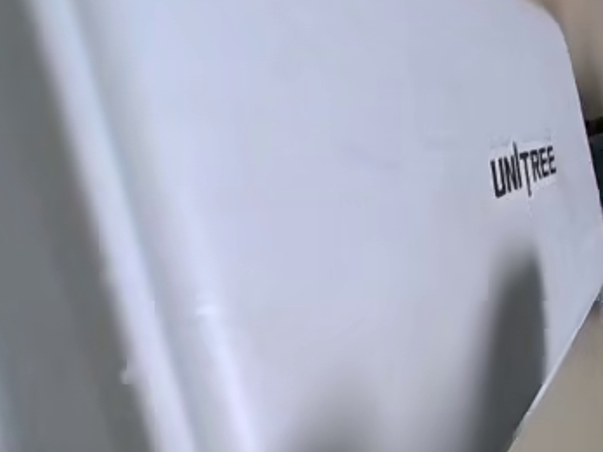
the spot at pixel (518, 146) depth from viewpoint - 0.152 meters
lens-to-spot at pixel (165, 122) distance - 0.071 meters
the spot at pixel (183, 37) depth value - 0.075 meters
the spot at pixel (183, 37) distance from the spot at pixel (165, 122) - 0.010 meters
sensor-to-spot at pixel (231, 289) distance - 0.072 meters
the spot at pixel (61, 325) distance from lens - 0.071 meters
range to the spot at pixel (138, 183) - 0.069 meters
